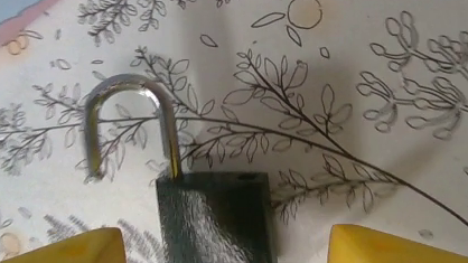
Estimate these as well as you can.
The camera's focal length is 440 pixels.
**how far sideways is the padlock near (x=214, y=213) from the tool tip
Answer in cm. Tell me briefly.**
0.3 cm left or so.

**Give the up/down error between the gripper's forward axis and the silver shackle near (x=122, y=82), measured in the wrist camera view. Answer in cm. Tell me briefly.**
Around 1.6 cm up, I think.

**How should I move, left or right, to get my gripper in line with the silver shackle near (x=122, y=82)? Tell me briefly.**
Left, as far as I can tell.

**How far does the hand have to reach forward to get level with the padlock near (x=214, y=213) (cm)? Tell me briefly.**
Around 2.1 cm to go.

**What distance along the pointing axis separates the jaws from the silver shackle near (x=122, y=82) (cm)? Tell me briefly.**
5.1 cm in the pointing direction.

